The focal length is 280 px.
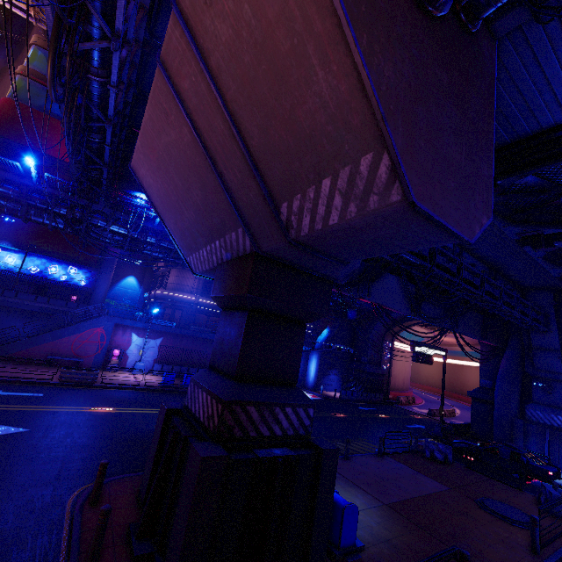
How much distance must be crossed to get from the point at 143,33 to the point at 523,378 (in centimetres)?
3604

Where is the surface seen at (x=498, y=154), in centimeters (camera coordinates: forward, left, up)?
(908, -702, 407)

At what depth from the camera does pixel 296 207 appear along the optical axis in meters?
5.54

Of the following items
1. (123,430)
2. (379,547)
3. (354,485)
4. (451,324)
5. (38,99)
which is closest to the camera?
(379,547)

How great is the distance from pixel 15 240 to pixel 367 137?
43233 millimetres

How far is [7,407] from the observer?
13.7m

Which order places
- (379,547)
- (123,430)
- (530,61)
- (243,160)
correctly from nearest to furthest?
(243,160) < (530,61) < (379,547) < (123,430)

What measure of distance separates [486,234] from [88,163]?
79.7 feet

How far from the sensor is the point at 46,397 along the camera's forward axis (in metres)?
16.0

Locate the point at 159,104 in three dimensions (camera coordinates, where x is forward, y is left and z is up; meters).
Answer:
(7.25, 3.14, 4.54)

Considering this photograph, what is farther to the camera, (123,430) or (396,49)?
(123,430)

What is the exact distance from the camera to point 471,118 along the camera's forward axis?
5.02 meters

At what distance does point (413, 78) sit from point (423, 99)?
33cm

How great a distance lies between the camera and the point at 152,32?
14.0m

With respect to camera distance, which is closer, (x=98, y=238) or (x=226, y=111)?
(x=226, y=111)

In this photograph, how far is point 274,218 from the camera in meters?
6.20

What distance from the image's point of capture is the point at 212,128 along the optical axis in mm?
6164

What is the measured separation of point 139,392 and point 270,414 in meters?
17.4

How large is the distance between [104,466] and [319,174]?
375 inches

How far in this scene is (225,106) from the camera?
5.50 metres

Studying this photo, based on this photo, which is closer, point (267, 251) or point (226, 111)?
point (226, 111)

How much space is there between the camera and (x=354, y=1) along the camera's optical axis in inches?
133

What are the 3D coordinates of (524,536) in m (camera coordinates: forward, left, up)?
(10.27, -8.91, -9.33)
